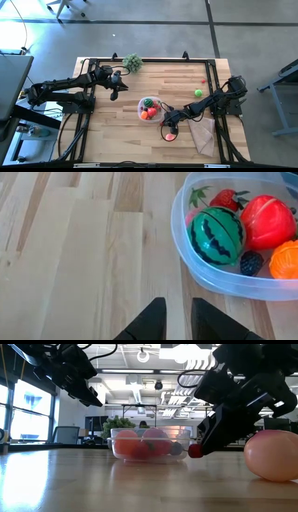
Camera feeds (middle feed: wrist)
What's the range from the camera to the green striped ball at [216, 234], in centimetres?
About 23.5 centimetres.
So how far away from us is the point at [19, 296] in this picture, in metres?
About 0.263 metres.
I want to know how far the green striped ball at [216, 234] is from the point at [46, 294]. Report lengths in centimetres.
About 17.7 centimetres.
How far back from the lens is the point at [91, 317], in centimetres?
About 25.3 centimetres.
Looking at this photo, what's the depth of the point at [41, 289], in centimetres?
About 26.9 centimetres.
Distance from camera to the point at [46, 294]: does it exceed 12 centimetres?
Yes.
